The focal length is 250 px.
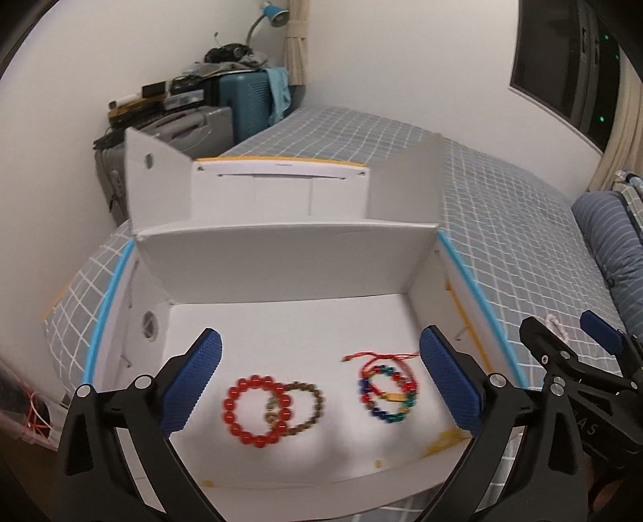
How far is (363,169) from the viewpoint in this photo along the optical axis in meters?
0.462

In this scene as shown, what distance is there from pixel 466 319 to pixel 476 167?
2.934 feet

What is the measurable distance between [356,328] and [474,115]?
114.4 centimetres

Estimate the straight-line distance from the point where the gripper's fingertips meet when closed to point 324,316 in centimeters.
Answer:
17.4

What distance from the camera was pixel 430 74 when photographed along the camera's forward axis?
78.0 centimetres

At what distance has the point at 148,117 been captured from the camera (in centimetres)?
51.0

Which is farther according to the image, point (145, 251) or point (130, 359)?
point (145, 251)

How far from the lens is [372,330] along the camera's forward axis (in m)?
0.294

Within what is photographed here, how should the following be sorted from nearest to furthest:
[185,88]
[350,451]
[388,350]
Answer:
[350,451] < [388,350] < [185,88]

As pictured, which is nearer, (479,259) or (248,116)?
(479,259)

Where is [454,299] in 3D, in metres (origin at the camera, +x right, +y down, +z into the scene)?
(0.142, 0.037, 0.232)

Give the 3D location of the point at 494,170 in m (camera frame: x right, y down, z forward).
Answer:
(0.746, -0.402, 0.806)

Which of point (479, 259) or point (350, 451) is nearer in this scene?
point (350, 451)

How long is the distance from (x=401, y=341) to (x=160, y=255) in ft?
0.966

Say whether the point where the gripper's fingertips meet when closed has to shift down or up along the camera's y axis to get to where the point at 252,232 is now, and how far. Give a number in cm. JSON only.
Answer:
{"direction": "up", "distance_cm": 6.5}

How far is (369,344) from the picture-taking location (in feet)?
0.916

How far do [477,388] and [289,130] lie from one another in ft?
3.152

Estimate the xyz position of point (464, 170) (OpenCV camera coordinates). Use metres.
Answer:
(0.552, -0.361, 0.783)

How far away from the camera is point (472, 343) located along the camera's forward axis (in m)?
0.200

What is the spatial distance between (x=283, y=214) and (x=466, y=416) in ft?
1.380

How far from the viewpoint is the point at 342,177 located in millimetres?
454

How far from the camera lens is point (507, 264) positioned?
430mm

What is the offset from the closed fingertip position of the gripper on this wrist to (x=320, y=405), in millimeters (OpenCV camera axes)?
(1, 108, 90)

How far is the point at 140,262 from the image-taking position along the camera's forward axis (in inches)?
8.04

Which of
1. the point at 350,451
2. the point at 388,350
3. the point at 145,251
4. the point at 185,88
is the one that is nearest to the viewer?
the point at 350,451

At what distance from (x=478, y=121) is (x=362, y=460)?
50.31 inches

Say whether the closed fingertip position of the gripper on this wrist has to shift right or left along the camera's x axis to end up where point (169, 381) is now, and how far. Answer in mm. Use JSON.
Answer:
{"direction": "left", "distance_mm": 52}
